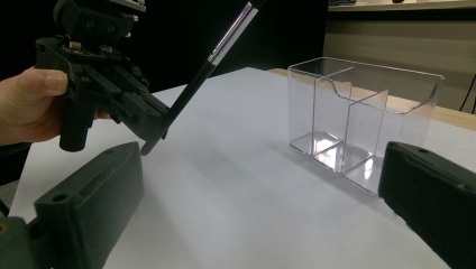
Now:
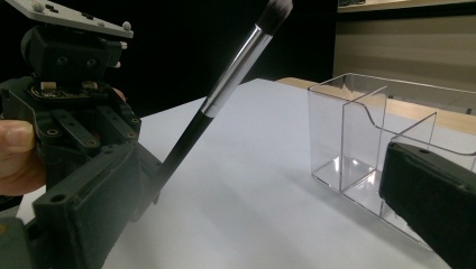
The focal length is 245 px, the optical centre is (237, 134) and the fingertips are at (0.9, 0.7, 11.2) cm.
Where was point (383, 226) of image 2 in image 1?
[343, 181]
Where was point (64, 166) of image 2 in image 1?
[87, 111]
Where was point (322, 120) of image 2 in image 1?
[299, 95]
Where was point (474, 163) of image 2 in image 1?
[406, 119]
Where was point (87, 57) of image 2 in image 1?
[108, 24]
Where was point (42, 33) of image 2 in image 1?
[75, 1]
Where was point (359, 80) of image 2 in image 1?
[332, 63]
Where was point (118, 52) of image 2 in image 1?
[130, 23]
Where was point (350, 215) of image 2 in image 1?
[318, 174]
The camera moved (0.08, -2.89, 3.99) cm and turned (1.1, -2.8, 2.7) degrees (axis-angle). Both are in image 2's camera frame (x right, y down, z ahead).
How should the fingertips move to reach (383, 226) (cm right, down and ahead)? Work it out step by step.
In image 1: (343, 181)
Lens distortion: small
Corrected for the turn = (343, 181) rotated by (-1.1, 2.8, -2.7) degrees = (360, 182)
Disparity in y = 182 − 226 = -44 px
Pixels from centre = 182 − 134 = 48 px
Depth = (focal length × move down − pixels from centre × move ahead) ÷ disparity = (245 × (-2.89) − 48 × 3.99) ÷ (-44) = (-708.05 − 191.52) ÷ (-44) = -899.57 ÷ (-44) = 20.4 cm
Right of the camera ≈ 12.2 cm
Down from the camera ≈ 7.9 cm
Offset = (right, down, depth) − fingertips = (12.2, 7.9, 20.4) − (0.9, 0.7, 11.2) = (11.3, 7.2, 9.2) cm
Between the fingers? no
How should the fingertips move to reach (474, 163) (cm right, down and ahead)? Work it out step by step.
In image 1: (406, 119)
Lens distortion: small
Corrected for the turn = (406, 119) rotated by (-1.1, 2.8, -2.7) degrees = (423, 115)
Disparity in x = 423 − 474 = -51 px
Pixels from centre = 423 − 237 = 186 px
Depth = (focal length × move right − pixels from centre × move ahead) ÷ disparity = (245 × 0.08 − 186 × 3.99) ÷ (-51) = (19.6 − 742.14) ÷ (-51) = -722.54 ÷ (-51) = 14.2 cm
Right of the camera ≈ 13.9 cm
Down from the camera ≈ 1.7 cm
Offset = (right, down, depth) − fingertips = (13.9, 1.7, 14.2) − (0.9, 0.7, 11.2) = (13.0, 1.0, 3.0) cm
Between the fingers? no
